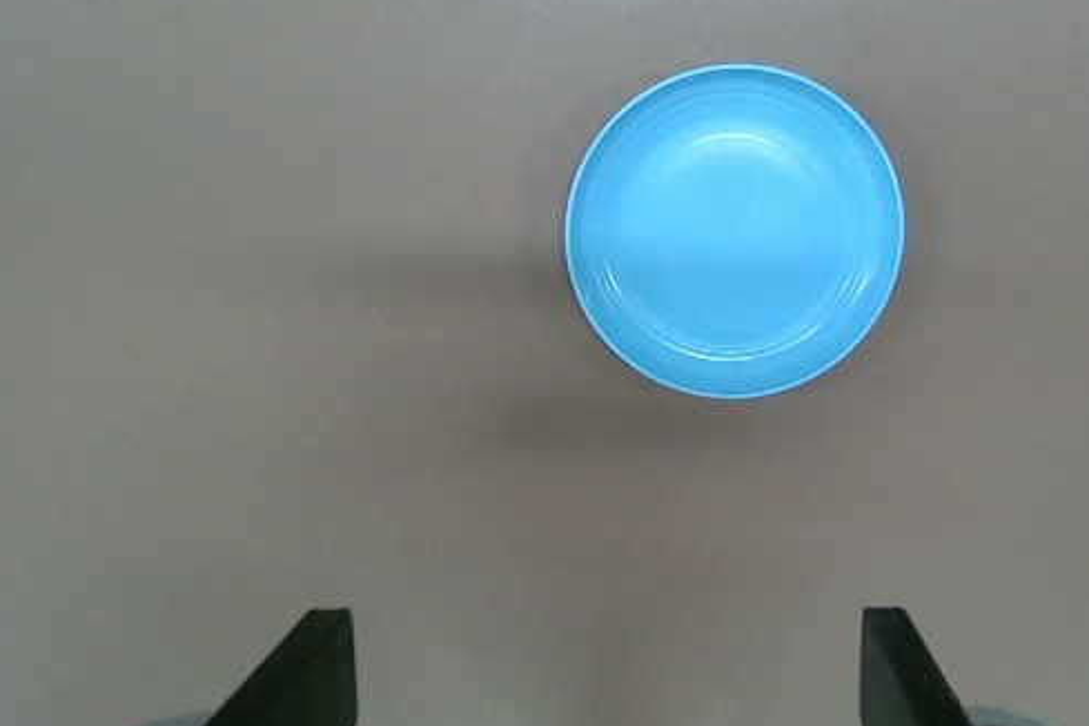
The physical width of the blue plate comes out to 7.8 in.
